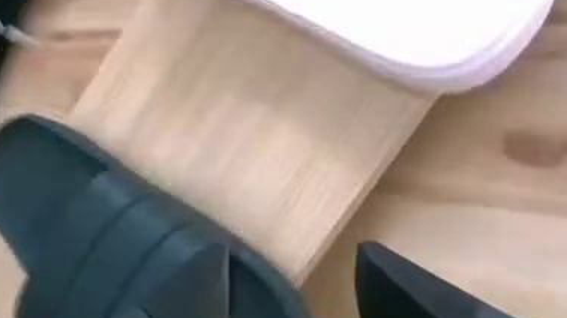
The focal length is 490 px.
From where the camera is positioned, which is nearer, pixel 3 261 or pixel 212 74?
pixel 212 74

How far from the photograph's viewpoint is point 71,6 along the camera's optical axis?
41.6 cm

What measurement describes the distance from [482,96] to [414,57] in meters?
0.076

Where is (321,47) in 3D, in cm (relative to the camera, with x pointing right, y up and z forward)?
(1.9, 5.6, 24.8)

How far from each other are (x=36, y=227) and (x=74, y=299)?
84 mm

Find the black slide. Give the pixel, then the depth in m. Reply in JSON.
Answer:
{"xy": [116, 284], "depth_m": 0.194}

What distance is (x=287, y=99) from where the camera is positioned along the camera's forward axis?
0.811 ft

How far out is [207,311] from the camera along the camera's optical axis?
0.074 m

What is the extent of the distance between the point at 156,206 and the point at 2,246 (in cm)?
24.5

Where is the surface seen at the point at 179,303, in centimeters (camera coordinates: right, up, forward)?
(-1.6, -2.2, 7.2)

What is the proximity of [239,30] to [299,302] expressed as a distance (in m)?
0.154

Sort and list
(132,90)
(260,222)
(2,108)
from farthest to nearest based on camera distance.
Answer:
(2,108) > (132,90) > (260,222)

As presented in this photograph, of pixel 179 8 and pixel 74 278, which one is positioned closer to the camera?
pixel 74 278

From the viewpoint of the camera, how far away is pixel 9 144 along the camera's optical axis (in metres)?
0.289

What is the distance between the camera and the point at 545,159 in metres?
0.237

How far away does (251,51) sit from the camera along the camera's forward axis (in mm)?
265

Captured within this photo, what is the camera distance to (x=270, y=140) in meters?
0.245

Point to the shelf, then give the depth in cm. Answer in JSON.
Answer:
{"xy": [230, 104], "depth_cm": 26.1}

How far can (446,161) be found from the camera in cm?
25.5
